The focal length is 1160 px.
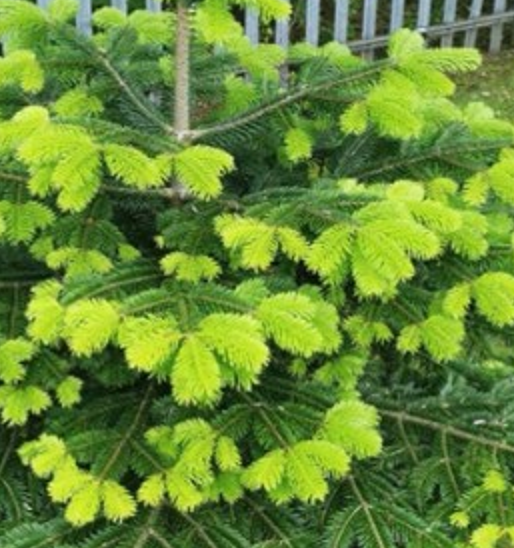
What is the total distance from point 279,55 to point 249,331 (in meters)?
1.06

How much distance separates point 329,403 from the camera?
2.00 m

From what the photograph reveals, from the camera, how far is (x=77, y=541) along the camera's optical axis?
1992 mm

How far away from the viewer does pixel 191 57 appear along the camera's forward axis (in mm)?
2557

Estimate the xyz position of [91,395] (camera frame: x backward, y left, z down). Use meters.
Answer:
(-2.16, 0.31, 0.23)

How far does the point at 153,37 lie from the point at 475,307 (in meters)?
0.92

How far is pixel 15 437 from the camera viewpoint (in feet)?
7.27

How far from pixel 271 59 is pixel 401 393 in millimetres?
850

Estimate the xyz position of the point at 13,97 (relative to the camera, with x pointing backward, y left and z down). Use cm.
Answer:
(-247, 51, -37)

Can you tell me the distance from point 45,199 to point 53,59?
37cm

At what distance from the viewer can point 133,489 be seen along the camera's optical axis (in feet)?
6.76

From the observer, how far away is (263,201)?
2112 mm

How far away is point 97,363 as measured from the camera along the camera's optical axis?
2084 mm

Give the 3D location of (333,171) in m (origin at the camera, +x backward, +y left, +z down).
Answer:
(-2.42, -0.16, -0.21)

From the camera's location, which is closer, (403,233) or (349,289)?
(403,233)

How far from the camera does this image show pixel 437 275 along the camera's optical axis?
2.23 metres

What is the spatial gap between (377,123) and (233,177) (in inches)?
13.9

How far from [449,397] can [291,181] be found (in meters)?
0.54

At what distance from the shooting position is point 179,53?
7.36 feet

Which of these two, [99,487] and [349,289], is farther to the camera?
[349,289]
